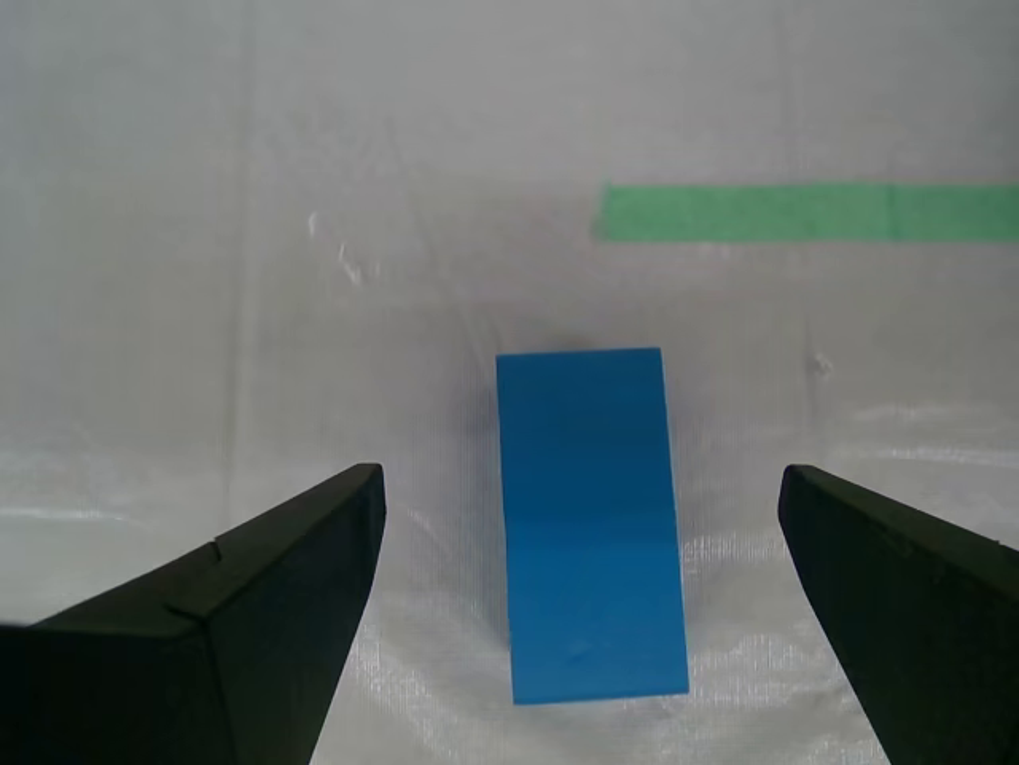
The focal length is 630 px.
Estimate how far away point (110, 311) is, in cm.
18.5
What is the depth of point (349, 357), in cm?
18.5
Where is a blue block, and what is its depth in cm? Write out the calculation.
Pixel: (589, 502)
Edges: (581, 353), (601, 698)
Apparent size = √((601 - 581)² + (698 - 353)²) = 346 px
True size ≈ 7.8 cm
Distance from the camera = focal length × true size / apparent size = 630 × 7.8 / 346 = 14.2 cm
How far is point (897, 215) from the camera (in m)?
0.194
